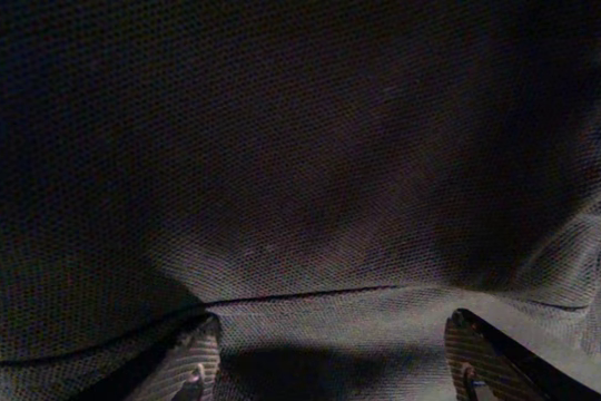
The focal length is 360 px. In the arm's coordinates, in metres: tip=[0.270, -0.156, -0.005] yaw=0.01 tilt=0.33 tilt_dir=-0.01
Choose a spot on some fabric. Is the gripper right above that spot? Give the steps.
Fabric: pixel (322, 170)
Going straight down, the gripper lands at: (318, 308)
Offset right in the image ~ 0.001 m
Offset up in the image ~ 0.042 m
Image right, in the arm's axes = (cos(yaw), sin(yaw)) = (cos(0.01), sin(0.01)) = (1.000, 0.010)
Image up, in the arm's axes = (-sin(yaw), cos(yaw)) = (-0.010, 1.000)
Move = offset right * image right + offset up * image up = 0.001 * (1.000, 0.010) + 0.042 * (-0.010, 1.000) = (0.001, 0.042) m
Target = tip + move = (0.270, -0.156) + (0.001, 0.042) = (0.271, -0.114) m
Distance to move = sqrt(0.001**2 + 0.042**2) = 0.042 m
Lined up (within 0.02 m)? 0.042 >= 0.02, so no
